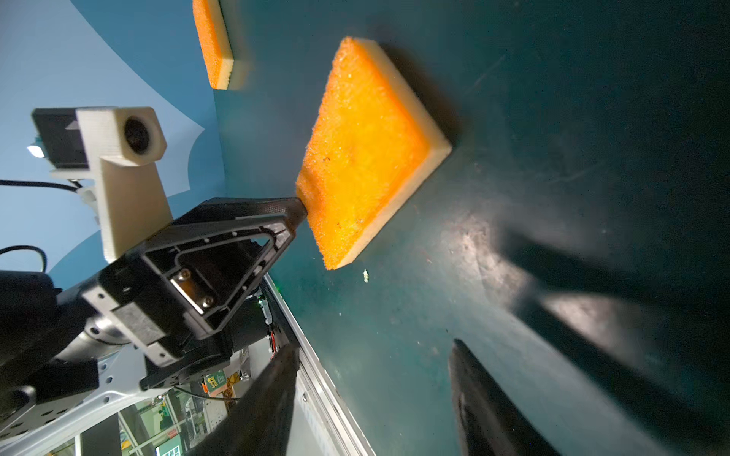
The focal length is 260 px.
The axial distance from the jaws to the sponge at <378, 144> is 2in.
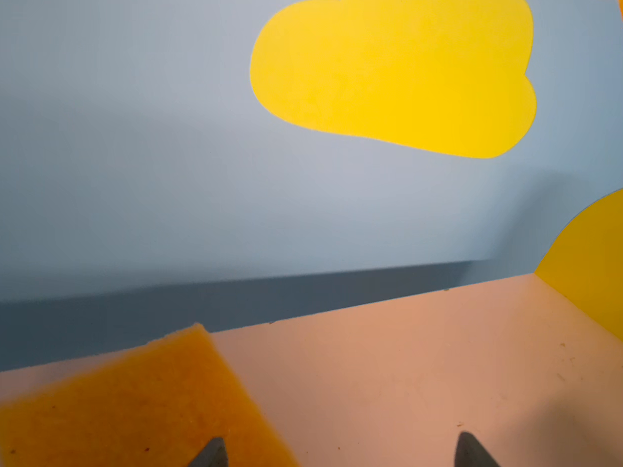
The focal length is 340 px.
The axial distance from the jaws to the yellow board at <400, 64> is 8in.
